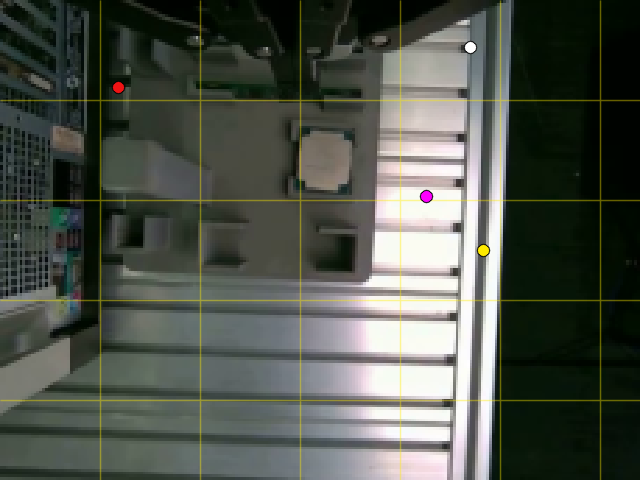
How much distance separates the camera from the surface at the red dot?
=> Its depth is about 13.8 inches.
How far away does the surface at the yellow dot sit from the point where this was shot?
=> I'd say 14.0 inches.
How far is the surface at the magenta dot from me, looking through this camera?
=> Estimated at 13.9 inches.
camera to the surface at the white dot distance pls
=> Depth: 13.8 inches.
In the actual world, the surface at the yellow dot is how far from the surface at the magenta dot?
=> Estimated: 2.8 inches.
